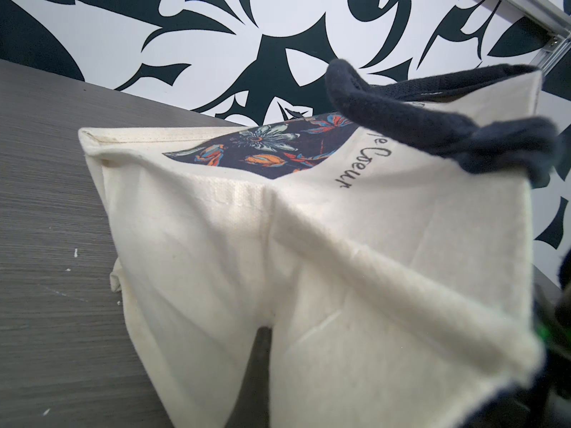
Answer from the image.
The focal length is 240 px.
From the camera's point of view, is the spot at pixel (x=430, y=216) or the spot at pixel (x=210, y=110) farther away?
spot at pixel (x=210, y=110)

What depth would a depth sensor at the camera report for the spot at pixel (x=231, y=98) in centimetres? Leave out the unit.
54.2

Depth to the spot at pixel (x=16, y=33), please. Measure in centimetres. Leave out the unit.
38.6

